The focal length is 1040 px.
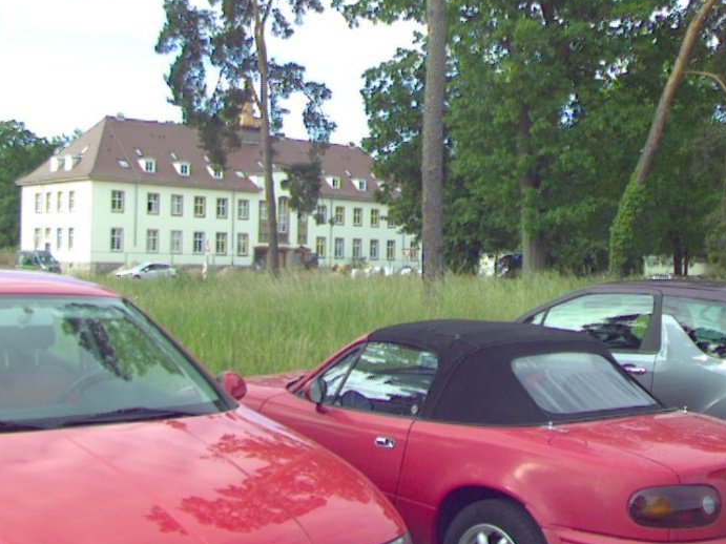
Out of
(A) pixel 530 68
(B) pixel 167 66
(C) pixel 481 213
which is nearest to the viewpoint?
(A) pixel 530 68

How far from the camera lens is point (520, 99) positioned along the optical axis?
4691cm

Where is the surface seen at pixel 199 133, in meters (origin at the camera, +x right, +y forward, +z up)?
(-8.86, 55.75, 7.15)

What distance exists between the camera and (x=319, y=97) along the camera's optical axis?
187 ft

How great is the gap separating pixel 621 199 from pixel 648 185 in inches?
73.8

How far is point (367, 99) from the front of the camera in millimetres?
77152

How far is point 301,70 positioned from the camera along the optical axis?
56542mm

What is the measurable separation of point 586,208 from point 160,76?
2300 centimetres

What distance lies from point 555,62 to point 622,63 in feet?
10.5

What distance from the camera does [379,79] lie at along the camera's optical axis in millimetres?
76234

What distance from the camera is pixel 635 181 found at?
44260mm

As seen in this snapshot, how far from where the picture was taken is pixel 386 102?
7197 cm

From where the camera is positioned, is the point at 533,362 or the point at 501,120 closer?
the point at 533,362

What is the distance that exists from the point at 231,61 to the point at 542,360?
170 feet

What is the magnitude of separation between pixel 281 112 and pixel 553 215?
18753mm

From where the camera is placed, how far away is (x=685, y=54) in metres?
43.3

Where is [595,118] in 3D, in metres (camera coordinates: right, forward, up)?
(9.60, 43.66, 6.15)

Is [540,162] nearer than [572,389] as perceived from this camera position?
No

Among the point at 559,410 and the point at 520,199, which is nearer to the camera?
the point at 559,410

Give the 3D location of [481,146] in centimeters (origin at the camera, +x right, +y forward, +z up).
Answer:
(542, 4816, 555)

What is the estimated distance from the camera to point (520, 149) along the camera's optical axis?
155 feet

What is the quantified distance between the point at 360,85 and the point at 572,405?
72651 mm

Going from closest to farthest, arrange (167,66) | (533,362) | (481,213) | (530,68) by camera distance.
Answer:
(533,362), (530,68), (167,66), (481,213)
